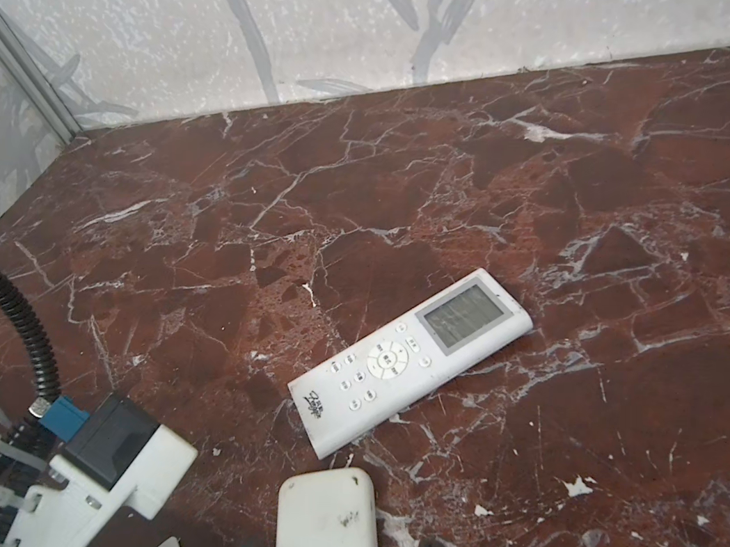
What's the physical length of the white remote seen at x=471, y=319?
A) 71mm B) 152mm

B

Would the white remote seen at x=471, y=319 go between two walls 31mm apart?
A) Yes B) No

B

